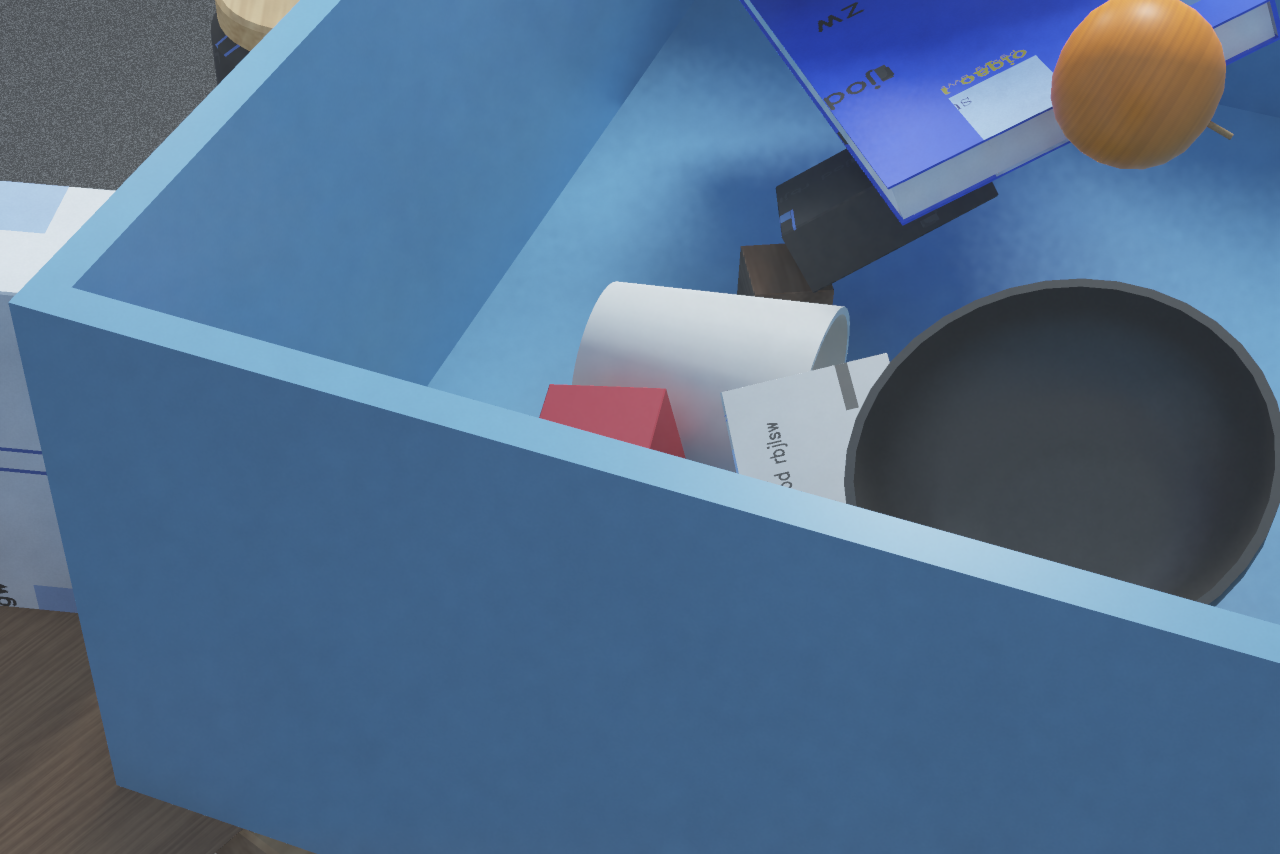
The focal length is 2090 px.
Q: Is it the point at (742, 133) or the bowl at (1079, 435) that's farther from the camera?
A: point at (742, 133)
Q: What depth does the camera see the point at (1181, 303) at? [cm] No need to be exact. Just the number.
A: 63
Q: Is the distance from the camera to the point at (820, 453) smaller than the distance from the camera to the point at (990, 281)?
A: yes
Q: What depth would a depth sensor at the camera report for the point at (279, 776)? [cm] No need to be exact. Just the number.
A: 70
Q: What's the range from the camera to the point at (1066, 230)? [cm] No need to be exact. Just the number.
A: 99
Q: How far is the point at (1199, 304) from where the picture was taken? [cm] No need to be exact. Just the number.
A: 95
